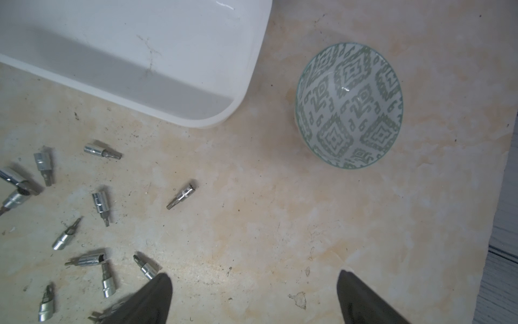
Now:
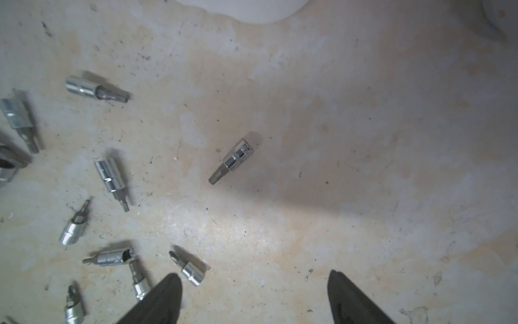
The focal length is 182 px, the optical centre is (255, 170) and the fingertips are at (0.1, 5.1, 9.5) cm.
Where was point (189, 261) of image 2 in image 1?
[147, 262]
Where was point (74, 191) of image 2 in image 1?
[70, 212]
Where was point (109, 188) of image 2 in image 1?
[98, 210]
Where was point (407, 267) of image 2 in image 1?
[289, 264]
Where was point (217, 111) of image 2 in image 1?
[175, 167]
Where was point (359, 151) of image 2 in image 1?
[255, 193]
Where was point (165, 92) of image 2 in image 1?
[144, 155]
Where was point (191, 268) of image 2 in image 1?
[147, 267]
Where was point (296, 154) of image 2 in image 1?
[221, 193]
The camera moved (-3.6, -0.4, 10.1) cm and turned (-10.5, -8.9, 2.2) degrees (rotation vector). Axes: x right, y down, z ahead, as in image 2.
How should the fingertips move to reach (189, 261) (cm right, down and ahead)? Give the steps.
Match in image 1: (147, 262)
Lens distortion: small
Without the rotation = (147, 262) rotated by (10.5, 8.9, -2.2) degrees = (191, 221)
Disparity in y = 221 - 261 = -40 px
Pixels from centre = 221 - 170 = 51 px
Depth = (focal length * move down - pixels from centre * move ahead) / disparity = (182 * (-0.4) - 51 * 10.1) / (-40) = (-72.8 - 515.1) / (-40) = -587.9 / (-40) = 14.7 cm
Right of the camera: about -5.3 cm
Down from the camera: about 6.8 cm
From the fingertips = (right, down, depth) - fingertips = (-5.3, 6.8, 14.7) - (0.1, 5.1, 9.5) = (-5.4, 1.7, 5.2) cm
Would closing now pinch that exact spot? no
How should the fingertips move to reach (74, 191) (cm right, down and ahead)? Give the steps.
Match in image 1: (70, 212)
Lens distortion: small
Without the rotation = (70, 212) rotated by (10.5, 8.9, -2.2) degrees = (124, 180)
Disparity in x = 124 - 74 = 50 px
Pixels from centre = 124 - 255 = -131 px
Depth = (focal length * move right - pixels from centre * move ahead) / disparity = (182 * (-3.6) - (-131) * 10.1) / 50 = (-655.2 - (-1323.1)) / 50 = 667.9 / 50 = 13.4 cm
Right of the camera: about -13.4 cm
Down from the camera: about 1.3 cm
From the fingertips = (right, down, depth) - fingertips = (-13.4, 1.3, 13.4) - (0.1, 5.1, 9.5) = (-13.5, -3.8, 3.9) cm
Would closing now pinch that exact spot? no
